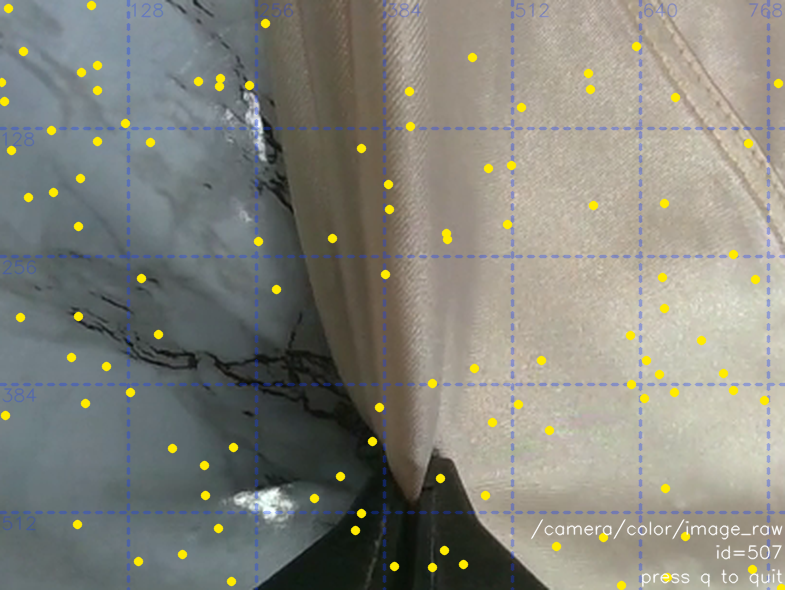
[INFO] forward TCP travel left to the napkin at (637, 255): 4 centimeters
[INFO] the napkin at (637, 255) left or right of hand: Right
